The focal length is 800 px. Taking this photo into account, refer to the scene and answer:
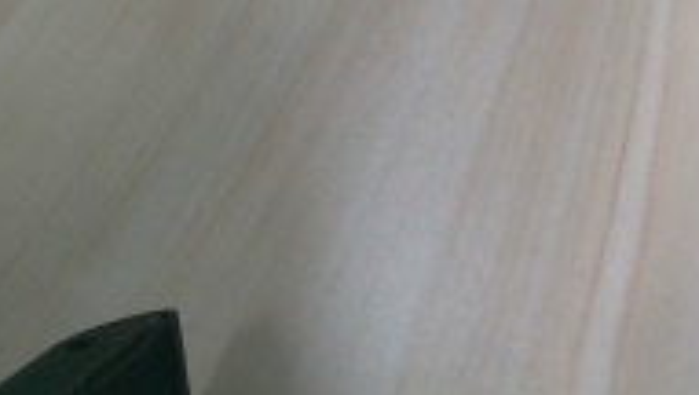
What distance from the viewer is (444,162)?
120 millimetres

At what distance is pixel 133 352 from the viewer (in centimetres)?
7.9

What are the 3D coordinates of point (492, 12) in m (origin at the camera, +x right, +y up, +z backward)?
(0.024, 0.031, -0.135)

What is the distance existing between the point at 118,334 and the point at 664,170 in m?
0.08

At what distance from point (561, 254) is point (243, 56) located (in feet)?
0.20

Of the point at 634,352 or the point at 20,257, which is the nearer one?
the point at 634,352

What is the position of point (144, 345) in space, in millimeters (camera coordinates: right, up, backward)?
(-19, -14, -80)

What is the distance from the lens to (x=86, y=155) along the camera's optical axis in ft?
0.42

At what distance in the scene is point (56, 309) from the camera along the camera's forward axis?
115mm

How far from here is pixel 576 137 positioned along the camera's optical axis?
119mm

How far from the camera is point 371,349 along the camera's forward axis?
0.10 meters

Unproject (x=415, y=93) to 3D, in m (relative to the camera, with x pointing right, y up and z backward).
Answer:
(0.011, 0.016, -0.128)

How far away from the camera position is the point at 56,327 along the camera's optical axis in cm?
11.4

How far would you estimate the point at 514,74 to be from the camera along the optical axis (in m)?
0.13

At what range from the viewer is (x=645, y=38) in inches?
5.01

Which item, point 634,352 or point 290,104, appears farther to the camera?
point 290,104

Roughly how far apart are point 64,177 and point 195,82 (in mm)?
24

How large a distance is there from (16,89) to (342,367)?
0.07 metres

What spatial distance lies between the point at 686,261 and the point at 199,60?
8.3cm

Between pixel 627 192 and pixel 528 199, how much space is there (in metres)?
0.01
